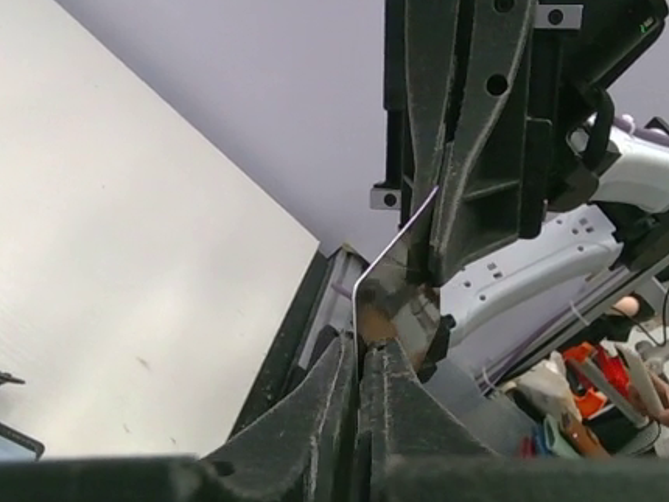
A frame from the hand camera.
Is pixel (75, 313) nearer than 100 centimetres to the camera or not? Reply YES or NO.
YES.
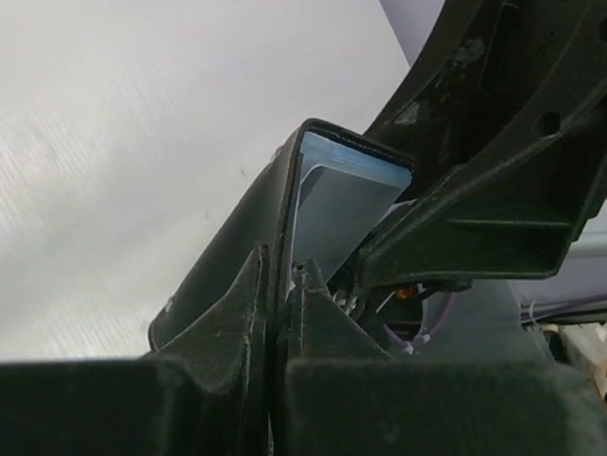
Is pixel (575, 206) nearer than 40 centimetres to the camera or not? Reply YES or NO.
YES.
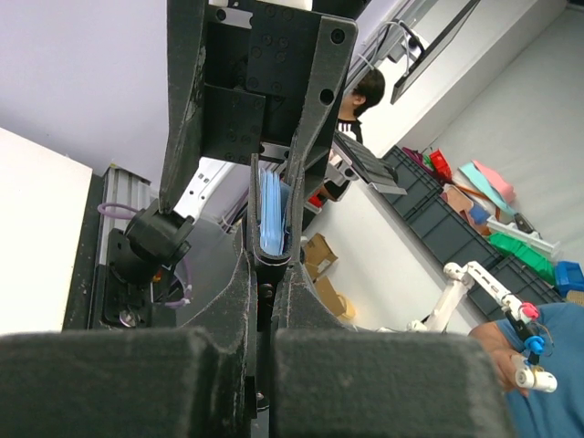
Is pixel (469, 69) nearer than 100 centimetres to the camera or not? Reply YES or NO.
NO.
